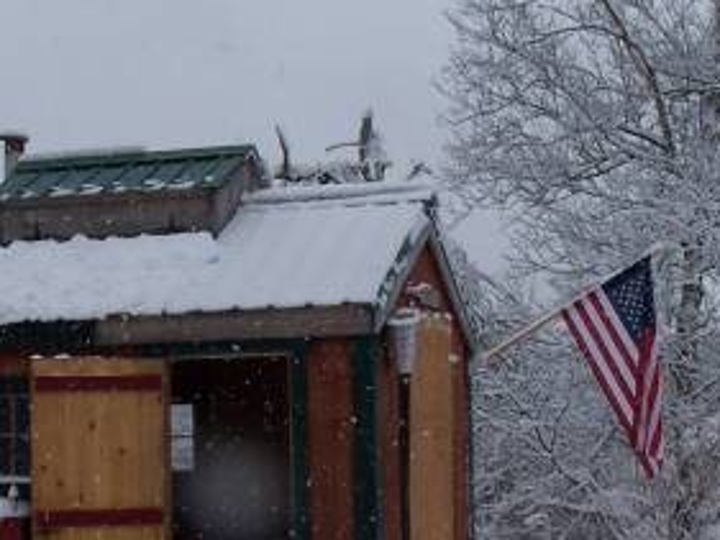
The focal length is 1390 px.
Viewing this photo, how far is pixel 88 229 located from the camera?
10.2 meters

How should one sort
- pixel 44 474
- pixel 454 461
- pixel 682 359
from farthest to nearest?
pixel 682 359 > pixel 454 461 > pixel 44 474

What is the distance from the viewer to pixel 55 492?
880 centimetres

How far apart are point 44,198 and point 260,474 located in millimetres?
2920

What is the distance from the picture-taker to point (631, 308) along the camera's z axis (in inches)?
368

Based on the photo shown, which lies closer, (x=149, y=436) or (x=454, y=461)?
(x=149, y=436)

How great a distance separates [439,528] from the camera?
1037 cm

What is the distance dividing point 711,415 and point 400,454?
6.09 metres

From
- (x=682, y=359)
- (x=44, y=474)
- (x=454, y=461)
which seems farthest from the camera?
(x=682, y=359)

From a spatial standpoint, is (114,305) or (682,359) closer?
(114,305)

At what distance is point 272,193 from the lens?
10.5m

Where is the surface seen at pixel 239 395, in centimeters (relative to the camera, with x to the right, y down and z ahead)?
(-99, 103, 1141)

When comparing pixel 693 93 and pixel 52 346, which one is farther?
pixel 693 93

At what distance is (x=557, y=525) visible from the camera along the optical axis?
15.2 meters

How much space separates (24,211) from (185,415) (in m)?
2.30

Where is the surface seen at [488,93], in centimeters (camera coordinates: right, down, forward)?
(153, -210, 1664)

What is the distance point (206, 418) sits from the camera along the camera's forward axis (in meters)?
11.5

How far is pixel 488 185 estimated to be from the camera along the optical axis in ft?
53.9

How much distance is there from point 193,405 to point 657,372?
4.05m

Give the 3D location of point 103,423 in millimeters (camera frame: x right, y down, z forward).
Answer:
(-1637, 984, 8882)

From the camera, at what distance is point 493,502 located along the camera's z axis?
51.0 feet

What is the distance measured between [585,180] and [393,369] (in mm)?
7567

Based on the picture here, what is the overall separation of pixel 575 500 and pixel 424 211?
621 centimetres
